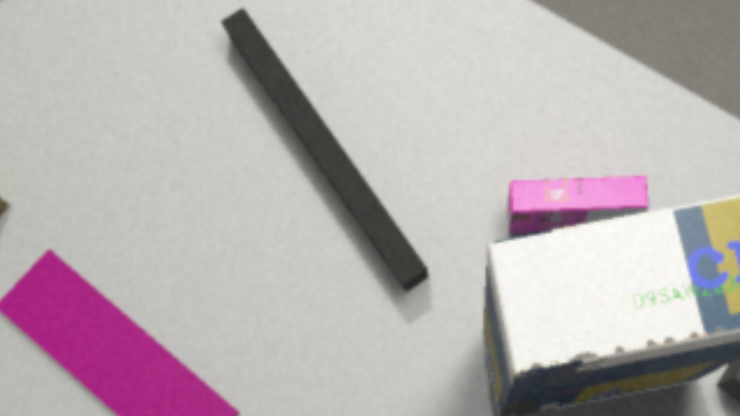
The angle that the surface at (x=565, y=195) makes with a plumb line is 89°.
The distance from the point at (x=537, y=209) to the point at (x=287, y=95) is 116mm.
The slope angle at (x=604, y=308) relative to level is 0°.
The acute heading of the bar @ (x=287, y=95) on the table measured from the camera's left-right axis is 56°.
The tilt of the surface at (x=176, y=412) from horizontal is 0°.
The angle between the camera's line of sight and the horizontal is 74°.
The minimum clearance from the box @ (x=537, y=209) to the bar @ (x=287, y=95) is 38mm.
